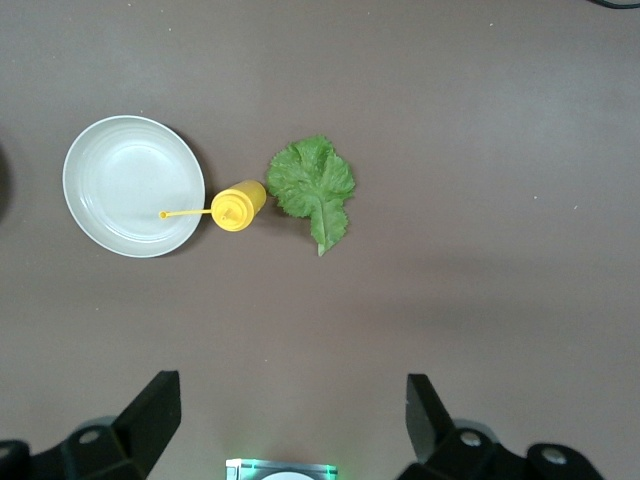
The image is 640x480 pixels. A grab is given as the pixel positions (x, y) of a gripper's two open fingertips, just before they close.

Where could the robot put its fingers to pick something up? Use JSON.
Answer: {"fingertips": [[218, 184], [254, 230]]}

